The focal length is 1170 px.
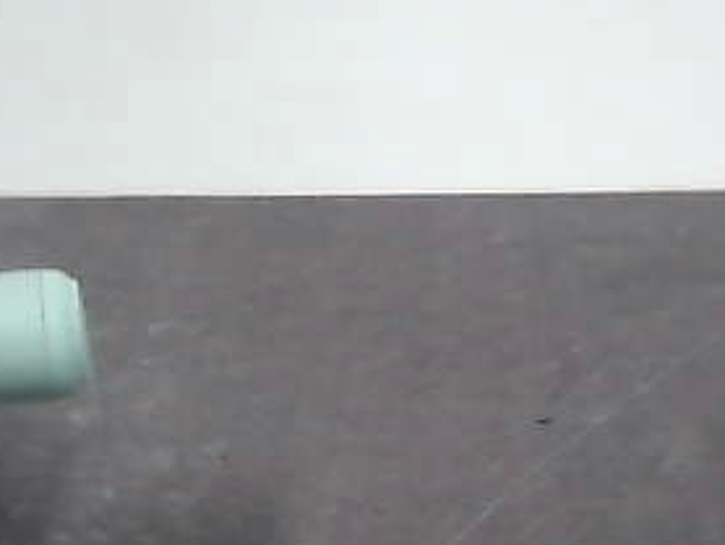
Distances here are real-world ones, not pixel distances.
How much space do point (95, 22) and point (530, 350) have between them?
34.6cm

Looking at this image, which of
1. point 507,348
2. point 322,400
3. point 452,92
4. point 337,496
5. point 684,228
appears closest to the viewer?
point 337,496

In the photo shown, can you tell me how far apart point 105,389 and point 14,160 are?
0.288 meters

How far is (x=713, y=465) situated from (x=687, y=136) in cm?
32.9

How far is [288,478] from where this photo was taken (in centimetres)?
42.5

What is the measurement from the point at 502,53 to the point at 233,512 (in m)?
0.386

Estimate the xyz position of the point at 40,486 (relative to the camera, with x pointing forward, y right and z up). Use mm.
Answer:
(423, -117, -78)

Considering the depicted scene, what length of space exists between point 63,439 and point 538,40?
384 millimetres

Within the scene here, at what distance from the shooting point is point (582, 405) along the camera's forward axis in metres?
0.473

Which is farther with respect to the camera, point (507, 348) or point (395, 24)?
point (395, 24)

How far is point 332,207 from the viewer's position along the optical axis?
712mm

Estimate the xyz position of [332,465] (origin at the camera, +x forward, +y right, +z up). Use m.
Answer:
(0.434, -0.011, -0.072)

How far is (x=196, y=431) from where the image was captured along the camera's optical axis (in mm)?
459

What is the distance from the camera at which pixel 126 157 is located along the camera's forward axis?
0.732 m

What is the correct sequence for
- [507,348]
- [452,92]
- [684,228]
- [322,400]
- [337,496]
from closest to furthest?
[337,496] → [322,400] → [507,348] → [684,228] → [452,92]

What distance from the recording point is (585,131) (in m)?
0.717

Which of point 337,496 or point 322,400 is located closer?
point 337,496

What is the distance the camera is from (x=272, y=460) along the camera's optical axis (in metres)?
0.437

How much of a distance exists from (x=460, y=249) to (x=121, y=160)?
8.96 inches

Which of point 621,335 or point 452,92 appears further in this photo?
point 452,92

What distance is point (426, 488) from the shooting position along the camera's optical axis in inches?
16.43

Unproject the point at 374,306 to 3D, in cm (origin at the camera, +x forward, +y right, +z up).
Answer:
(57.1, 0.6, -1.6)

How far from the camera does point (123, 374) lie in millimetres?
508
